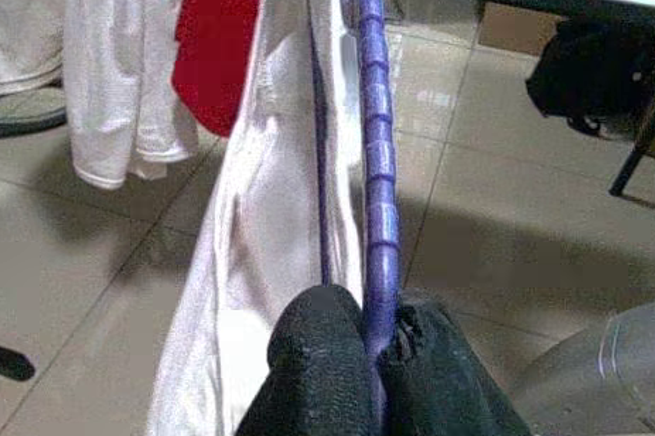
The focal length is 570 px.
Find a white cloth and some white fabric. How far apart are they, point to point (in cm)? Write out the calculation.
White cloth: pixel (130, 123), depth ≈ 64.7 cm
White fabric: pixel (256, 258), depth ≈ 16.6 cm
Offset in the image plane ≈ 24.9 cm
Depth offset = 64.7 - 16.6 = 48.1 cm
Straight-line distance = sqrt(offset in the image plane^2 + depth offset^2) = sqrt(24.9^2 + 48.1^2) = 54.2 cm
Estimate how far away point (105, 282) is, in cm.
109.9
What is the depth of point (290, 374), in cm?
6.6
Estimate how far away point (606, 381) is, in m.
0.459
